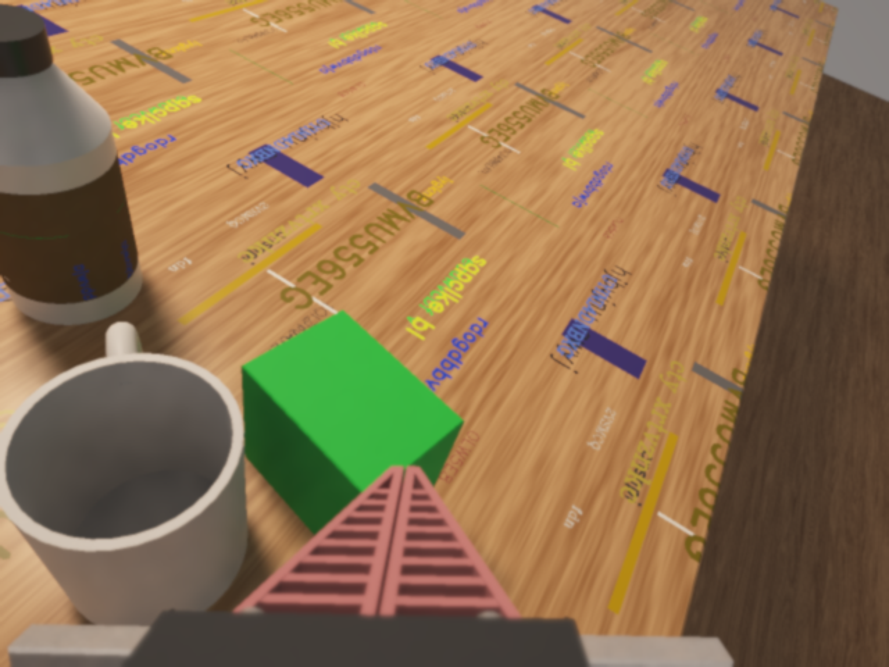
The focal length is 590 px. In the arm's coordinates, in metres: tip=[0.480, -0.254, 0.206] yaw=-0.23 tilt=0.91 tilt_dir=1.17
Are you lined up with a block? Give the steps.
Block: at (339, 418)
Spot straight below the gripper: (357, 608)
Offset right in the picture ≈ -0.019 m
Offset up in the picture ≈ 0.042 m
Picture right, in the arm's axes = (cos(yaw), sin(yaw)) = (cos(-0.23), sin(-0.23)) = (0.974, -0.228)
Picture up, in the arm's axes = (-sin(yaw), cos(yaw)) = (0.228, 0.974)
Move = offset right · picture right + offset up · picture up = -0.019 · (0.974, -0.228) + 0.042 · (0.228, 0.974) = (-0.009, 0.045) m
New position = tip + move = (0.480, -0.254) + (-0.009, 0.045) = (0.471, -0.209) m
Length of the move = √((-0.009)² + 0.045²) = 0.046 m
Lined up (within 0.02 m)? 0.046 ≥ 0.02, so no
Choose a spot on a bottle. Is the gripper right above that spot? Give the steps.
Bottle: at (59, 188)
Spot straight below the gripper: (357, 608)
Offset right in the picture ≈ -0.143 m
Offset up in the picture ≈ 0.125 m
Picture right, in the arm's axes = (cos(yaw), sin(yaw)) = (cos(-0.23), sin(-0.23)) = (0.974, -0.228)
Picture up, in the arm's axes = (-sin(yaw), cos(yaw)) = (0.228, 0.974)
Move = offset right · picture right + offset up · picture up = -0.143 · (0.974, -0.228) + 0.125 · (0.228, 0.974) = (-0.111, 0.154) m
New position = tip + move = (0.480, -0.254) + (-0.111, 0.154) = (0.369, -0.100) m
Length of the move = √((-0.111)² + 0.154²) = 0.190 m
Lined up (within 0.02 m)? 0.190 ≥ 0.02, so no
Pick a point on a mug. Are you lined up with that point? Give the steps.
Mug: at (128, 480)
Spot straight below the gripper: (357, 608)
Offset right in the picture ≈ -0.099 m
Offset up in the picture ≈ 0.041 m
Picture right, in the arm's axes = (cos(yaw), sin(yaw)) = (cos(-0.23), sin(-0.23)) = (0.974, -0.228)
Picture up, in the arm's axes = (-sin(yaw), cos(yaw)) = (0.228, 0.974)
Move = offset right · picture right + offset up · picture up = -0.099 · (0.974, -0.228) + 0.041 · (0.228, 0.974) = (-0.087, 0.063) m
New position = tip + move = (0.480, -0.254) + (-0.087, 0.063) = (0.393, -0.191) m
Length of the move = √((-0.087)² + 0.063²) = 0.107 m
Lined up (within 0.02 m)? 0.107 ≥ 0.02, so no
